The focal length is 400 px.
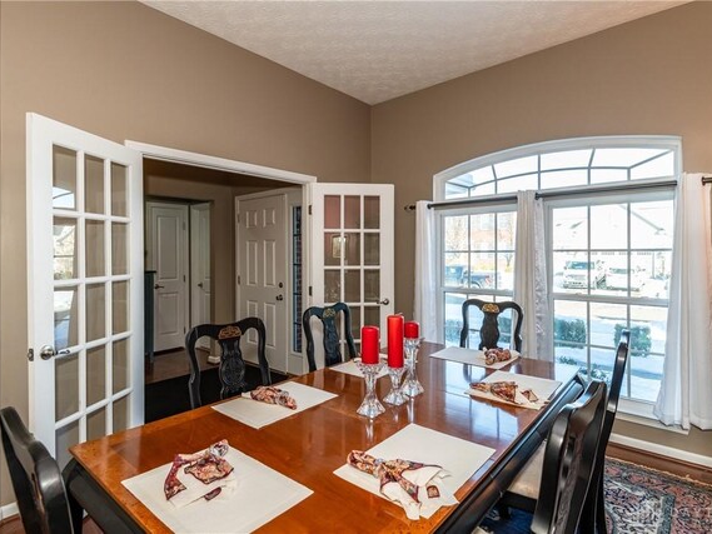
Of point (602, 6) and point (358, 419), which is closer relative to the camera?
point (358, 419)

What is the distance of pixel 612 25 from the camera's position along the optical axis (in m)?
2.86

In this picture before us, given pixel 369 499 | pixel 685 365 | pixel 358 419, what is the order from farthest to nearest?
pixel 685 365 > pixel 358 419 > pixel 369 499

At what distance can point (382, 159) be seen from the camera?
436cm

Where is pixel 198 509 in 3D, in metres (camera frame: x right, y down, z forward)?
(-0.37, 0.58, 0.97)

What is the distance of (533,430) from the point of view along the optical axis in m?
1.45

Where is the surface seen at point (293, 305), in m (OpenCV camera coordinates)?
(-0.70, 0.44, 4.54)

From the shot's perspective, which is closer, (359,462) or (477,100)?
(359,462)

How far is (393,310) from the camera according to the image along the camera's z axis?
13.2ft

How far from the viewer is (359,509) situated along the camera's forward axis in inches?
38.3

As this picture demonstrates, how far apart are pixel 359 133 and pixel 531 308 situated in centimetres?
250

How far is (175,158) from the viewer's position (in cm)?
276

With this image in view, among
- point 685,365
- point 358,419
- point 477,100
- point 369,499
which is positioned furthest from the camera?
point 477,100

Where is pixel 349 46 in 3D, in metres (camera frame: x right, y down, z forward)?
(-0.05, -1.72, 3.16)

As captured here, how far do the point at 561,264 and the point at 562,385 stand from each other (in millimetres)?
1649

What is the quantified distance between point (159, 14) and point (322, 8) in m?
1.07

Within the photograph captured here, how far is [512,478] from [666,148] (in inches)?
106

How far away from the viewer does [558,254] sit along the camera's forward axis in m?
3.25

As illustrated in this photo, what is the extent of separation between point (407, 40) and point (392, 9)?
431 mm

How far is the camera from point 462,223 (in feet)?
12.6

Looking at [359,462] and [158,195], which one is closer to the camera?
[359,462]

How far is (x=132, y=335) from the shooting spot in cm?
245

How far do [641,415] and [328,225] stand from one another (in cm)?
285
